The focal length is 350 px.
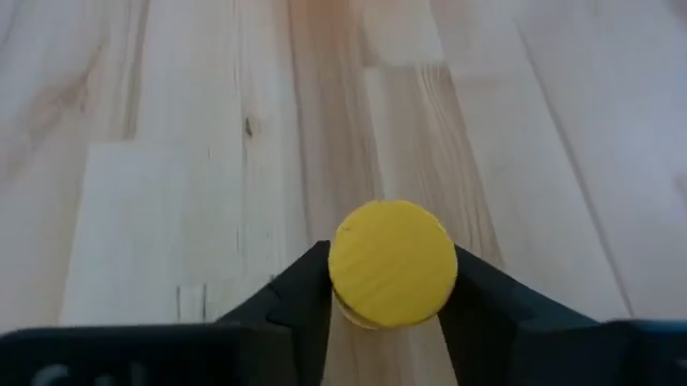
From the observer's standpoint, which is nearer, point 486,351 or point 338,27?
point 486,351

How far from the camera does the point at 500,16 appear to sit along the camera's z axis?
0.192 metres

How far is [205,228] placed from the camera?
14.6cm

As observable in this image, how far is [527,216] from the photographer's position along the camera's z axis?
149 millimetres

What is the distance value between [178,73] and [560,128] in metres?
0.191

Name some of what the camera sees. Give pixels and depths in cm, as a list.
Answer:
- small yellow wooden cylinder [392,263]: 8.0 cm

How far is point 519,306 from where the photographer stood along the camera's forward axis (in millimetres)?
64

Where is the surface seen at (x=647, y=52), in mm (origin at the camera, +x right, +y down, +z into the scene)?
(160, -77, 184)

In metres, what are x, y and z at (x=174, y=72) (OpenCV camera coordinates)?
(-0.088, -0.064, 0.177)

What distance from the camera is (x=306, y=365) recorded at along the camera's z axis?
7.0 cm

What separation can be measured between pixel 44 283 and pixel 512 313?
0.169m

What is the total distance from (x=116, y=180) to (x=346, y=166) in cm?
10.3

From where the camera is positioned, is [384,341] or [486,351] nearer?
[486,351]

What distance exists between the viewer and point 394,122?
166 mm

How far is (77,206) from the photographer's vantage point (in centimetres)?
15.0

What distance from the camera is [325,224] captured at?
0.483 feet

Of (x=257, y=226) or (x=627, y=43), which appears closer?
(x=257, y=226)

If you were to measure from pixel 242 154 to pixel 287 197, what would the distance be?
0.030 meters
